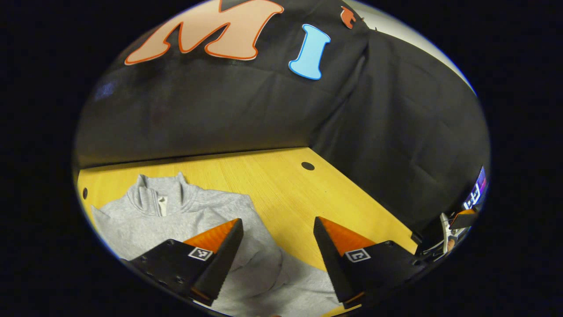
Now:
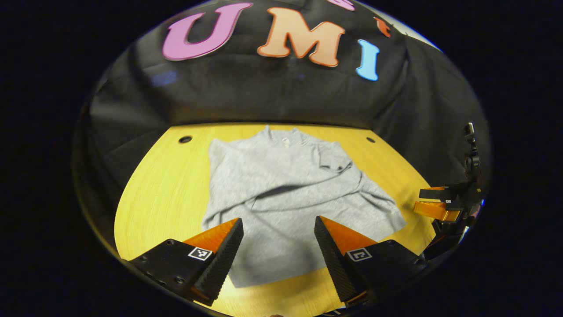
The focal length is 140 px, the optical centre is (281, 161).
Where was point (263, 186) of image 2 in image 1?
out of view
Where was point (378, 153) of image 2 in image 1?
[322, 193]
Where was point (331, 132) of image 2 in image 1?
[242, 167]
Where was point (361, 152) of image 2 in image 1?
[290, 201]
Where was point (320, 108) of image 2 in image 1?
[222, 131]
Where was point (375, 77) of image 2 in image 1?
[318, 75]
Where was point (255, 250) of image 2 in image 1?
out of view
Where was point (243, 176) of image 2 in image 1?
out of view
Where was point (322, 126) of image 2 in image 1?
[230, 157]
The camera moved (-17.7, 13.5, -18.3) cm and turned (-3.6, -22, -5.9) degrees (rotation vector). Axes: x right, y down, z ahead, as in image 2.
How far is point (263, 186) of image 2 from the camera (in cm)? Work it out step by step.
In image 1: out of view, so can't triangulate
Estimated depth ≈ 26.9 cm
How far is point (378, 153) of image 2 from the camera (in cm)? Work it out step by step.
In image 1: (322, 193)
Lens distortion: too large to triangulate
Estimated depth ≈ 49.9 cm
